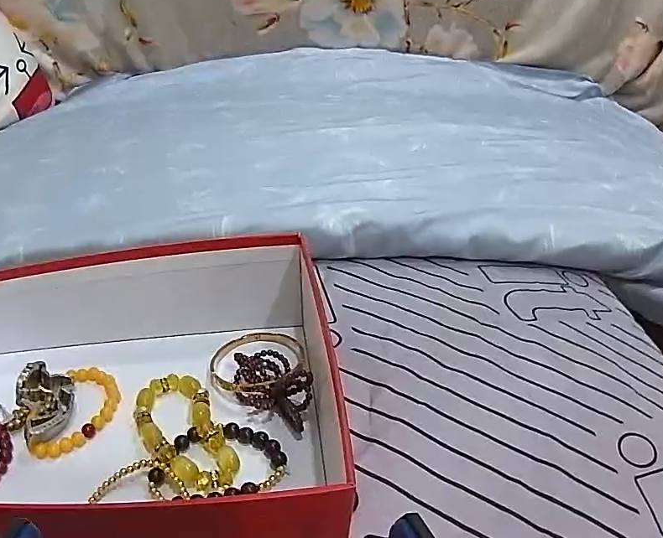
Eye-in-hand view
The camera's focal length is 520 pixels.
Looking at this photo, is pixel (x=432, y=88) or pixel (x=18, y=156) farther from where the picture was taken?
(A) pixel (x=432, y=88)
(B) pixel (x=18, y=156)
(A)

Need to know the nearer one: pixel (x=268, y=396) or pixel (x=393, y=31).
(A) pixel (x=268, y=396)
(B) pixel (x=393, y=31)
(A)

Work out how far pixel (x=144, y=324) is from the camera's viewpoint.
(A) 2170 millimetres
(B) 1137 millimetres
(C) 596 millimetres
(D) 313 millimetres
(D)

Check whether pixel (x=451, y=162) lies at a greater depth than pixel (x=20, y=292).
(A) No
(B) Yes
(B)

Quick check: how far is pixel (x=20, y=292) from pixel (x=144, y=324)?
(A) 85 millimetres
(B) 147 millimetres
(A)

